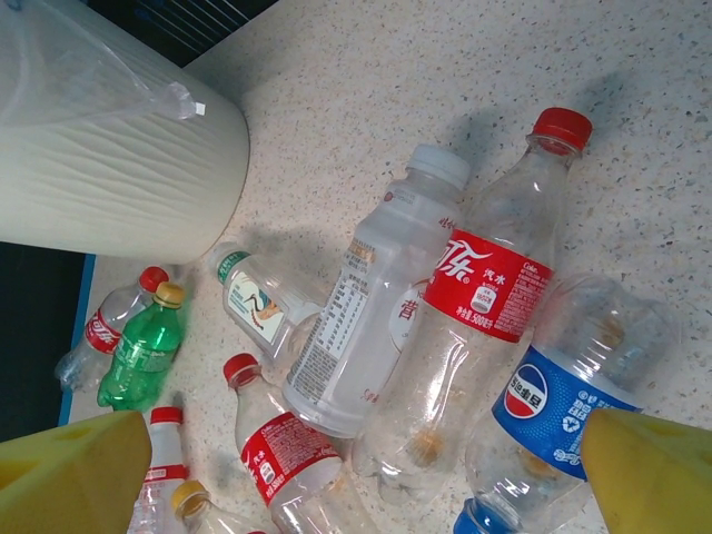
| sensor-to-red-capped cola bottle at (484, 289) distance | 229 millimetres. |
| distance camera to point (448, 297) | 238 millimetres. |
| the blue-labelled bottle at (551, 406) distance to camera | 197 millimetres. |
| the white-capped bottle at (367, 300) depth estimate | 272 millimetres. |
